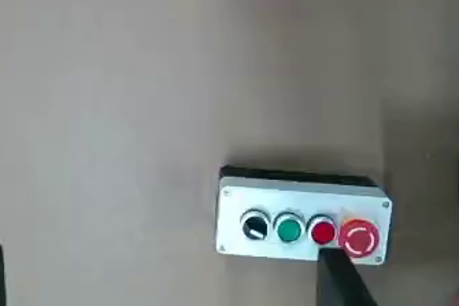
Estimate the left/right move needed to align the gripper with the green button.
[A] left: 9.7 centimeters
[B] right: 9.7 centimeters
B
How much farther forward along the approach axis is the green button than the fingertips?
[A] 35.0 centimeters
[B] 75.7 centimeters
A
